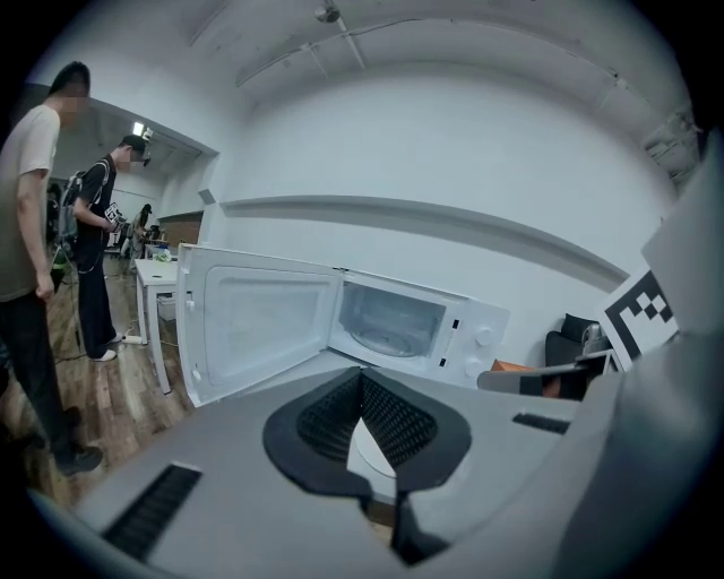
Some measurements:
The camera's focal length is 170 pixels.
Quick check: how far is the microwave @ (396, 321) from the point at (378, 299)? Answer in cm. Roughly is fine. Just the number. 12
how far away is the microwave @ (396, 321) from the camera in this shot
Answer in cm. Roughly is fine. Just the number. 70
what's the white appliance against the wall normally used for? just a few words heating up food
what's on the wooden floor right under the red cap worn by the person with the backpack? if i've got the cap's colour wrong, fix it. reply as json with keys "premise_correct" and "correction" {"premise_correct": false, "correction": "the cap is black, not red"}
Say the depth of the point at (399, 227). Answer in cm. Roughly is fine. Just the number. 113
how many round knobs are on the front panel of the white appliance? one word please two
